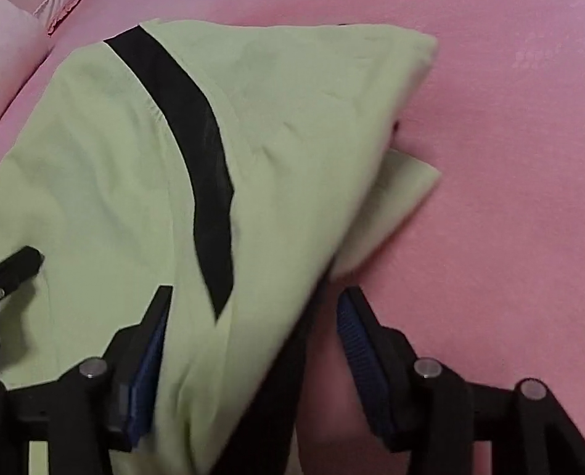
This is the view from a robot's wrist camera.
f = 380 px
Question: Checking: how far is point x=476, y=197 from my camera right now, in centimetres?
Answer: Roughly 15.4 cm from the viewpoint.

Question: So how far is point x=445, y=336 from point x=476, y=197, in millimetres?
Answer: My estimate is 63 mm.

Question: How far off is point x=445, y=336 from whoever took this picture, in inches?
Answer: Roughly 5.2 in.

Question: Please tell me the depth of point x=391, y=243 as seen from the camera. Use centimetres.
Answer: 15.9 cm or so.

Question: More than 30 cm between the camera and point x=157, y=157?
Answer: No.

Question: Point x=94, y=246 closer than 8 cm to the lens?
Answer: No.

